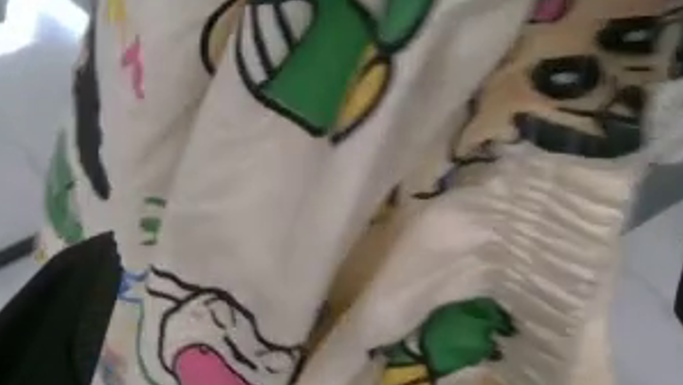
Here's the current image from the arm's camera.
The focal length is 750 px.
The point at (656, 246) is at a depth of 1.131 m.
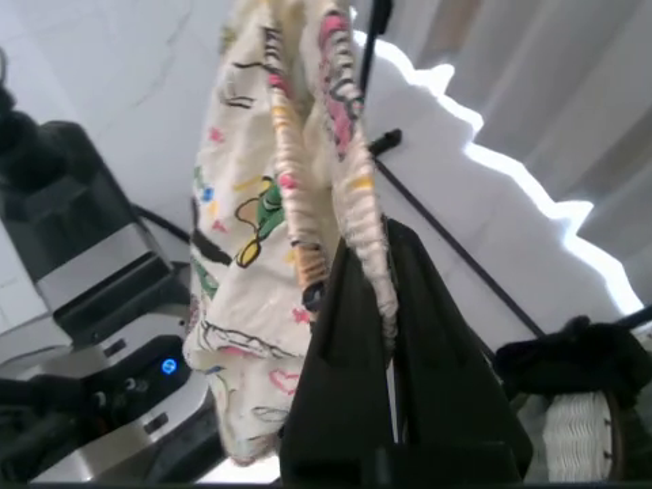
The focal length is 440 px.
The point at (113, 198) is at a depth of 0.599 m.
